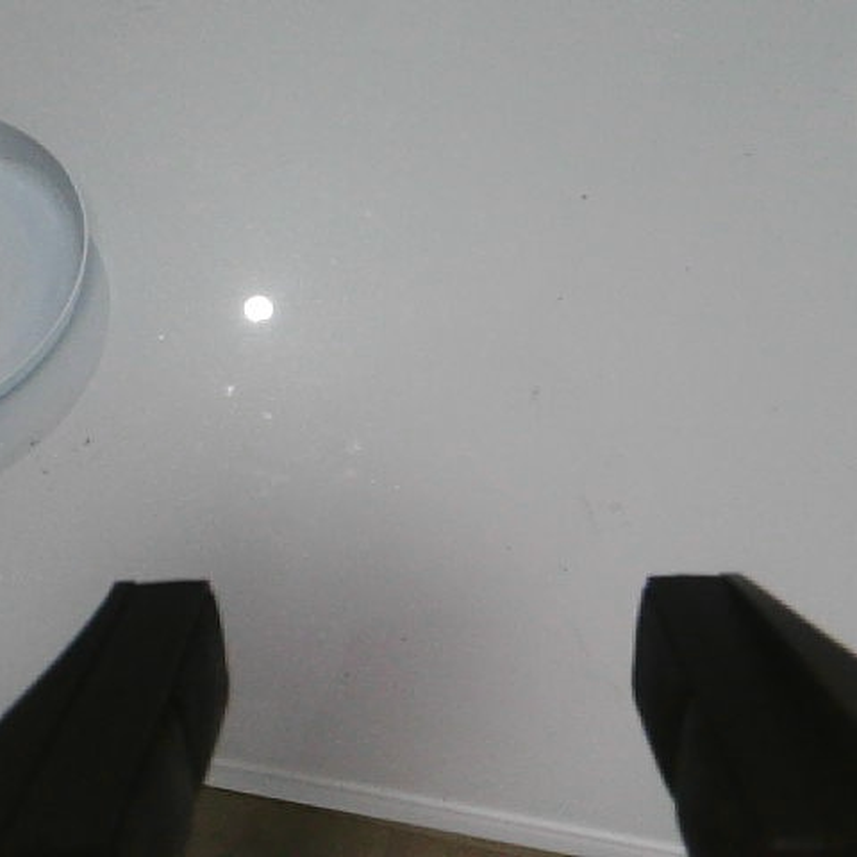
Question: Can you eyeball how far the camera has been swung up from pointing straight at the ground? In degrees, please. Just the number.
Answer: 25

